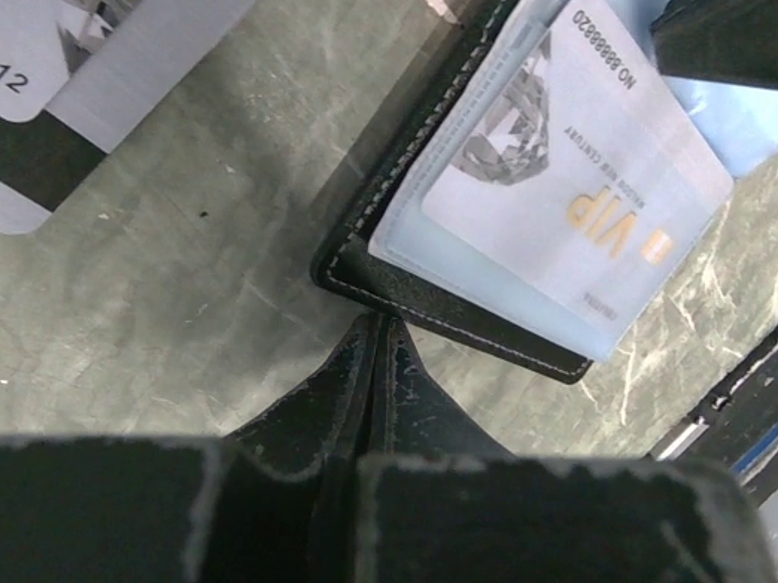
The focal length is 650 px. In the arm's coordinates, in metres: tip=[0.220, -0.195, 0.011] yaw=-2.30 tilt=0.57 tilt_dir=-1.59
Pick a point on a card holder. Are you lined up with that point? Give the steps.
Card holder: at (348, 272)
Going straight down, the gripper lands at: (375, 318)
Offset right in the picture ≈ -0.008 m
Offset up in the picture ≈ 0.018 m
Picture right, in the arm's axes = (cos(yaw), sin(yaw)) = (cos(-2.30), sin(-2.30)) = (-0.666, -0.746)
Picture up, in the arm's axes = (-sin(yaw), cos(yaw)) = (0.746, -0.666)
Move = offset right × picture right + offset up × picture up = -0.008 × (-0.666, -0.746) + 0.018 × (0.746, -0.666) = (0.019, -0.006) m
Goal = tip + move = (0.220, -0.195) + (0.019, -0.006) = (0.239, -0.201) m
Distance to move = √(0.019² + (-0.006)²) = 0.01992 m
Lined up (within 0.02 m)? 0.01992 < 0.02, so yes
